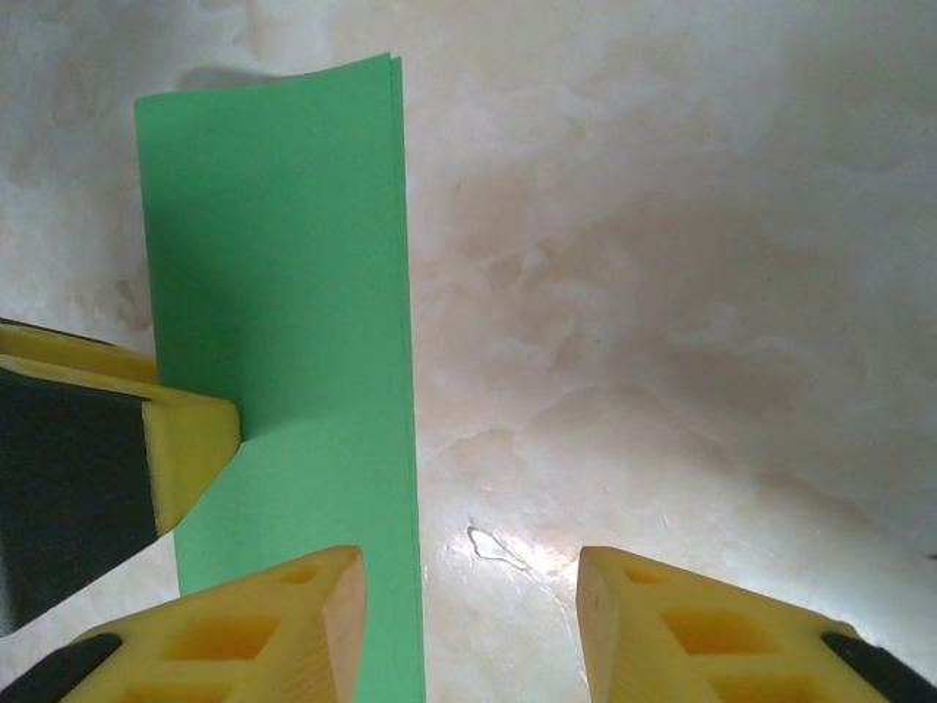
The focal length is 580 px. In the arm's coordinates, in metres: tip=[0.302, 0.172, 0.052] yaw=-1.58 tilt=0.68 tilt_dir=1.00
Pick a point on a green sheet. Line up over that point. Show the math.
Green sheet: at (274, 198)
Where the gripper would land: (578, 499)
Offset right in the image ≈ -0.092 m
Offset up in the image ≈ 0.073 m
Image right, in the arm's axes = (cos(yaw), sin(yaw)) = (cos(-1.58), sin(-1.58)) = (-0.009, -1.000)
Image up, in the arm's axes = (-sin(yaw), cos(yaw)) = (1.000, -0.009)
Move = offset right * image right + offset up * image up = -0.092 * (-0.009, -1.000) + 0.073 * (1.000, -0.009) = (0.074, 0.091) m
New position = tip + move = (0.302, 0.172) + (0.074, 0.091) = (0.376, 0.263) m
Length of the move = sqrt(0.074^2 + 0.091^2) = 0.117 m
Lined up already (within 0.02 m)? 0.117 >= 0.02, so no
